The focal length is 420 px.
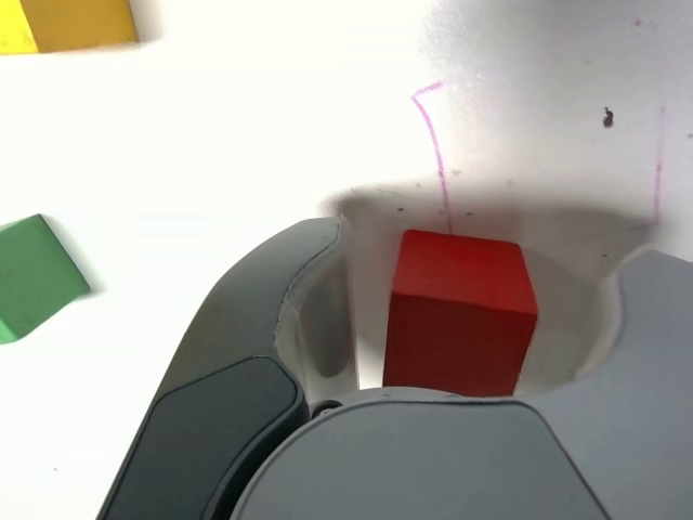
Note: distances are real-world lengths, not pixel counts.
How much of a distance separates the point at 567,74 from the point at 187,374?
121 millimetres

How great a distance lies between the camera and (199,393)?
0.070 metres

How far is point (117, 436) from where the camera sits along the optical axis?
0.865ft

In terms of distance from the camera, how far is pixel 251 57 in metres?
0.131

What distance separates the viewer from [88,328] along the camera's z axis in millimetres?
216

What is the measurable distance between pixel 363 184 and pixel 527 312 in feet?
0.217

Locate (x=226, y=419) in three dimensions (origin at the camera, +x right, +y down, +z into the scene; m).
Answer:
(-0.018, 0.025, 0.065)

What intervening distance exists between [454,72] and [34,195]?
17.6 centimetres

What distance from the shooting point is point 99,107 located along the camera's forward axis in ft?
0.495

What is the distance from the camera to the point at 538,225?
138 millimetres

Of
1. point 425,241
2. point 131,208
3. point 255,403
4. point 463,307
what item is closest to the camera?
point 255,403

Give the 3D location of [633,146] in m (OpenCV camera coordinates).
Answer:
(0.083, -0.033, 0.120)

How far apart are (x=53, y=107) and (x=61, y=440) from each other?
0.771ft

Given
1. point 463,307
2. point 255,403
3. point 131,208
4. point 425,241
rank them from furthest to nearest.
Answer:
point 131,208, point 425,241, point 463,307, point 255,403

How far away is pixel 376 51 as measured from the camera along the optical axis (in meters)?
0.122

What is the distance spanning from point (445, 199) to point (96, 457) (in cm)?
29.2

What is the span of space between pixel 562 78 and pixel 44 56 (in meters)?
0.168

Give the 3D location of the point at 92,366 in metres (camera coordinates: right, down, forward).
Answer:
(-0.139, 0.059, 0.232)

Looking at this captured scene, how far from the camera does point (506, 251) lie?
13.7 cm

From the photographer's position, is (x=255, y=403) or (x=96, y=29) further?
(x=96, y=29)

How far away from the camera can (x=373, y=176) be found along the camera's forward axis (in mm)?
142

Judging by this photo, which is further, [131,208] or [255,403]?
[131,208]

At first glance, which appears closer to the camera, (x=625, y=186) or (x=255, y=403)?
(x=255, y=403)
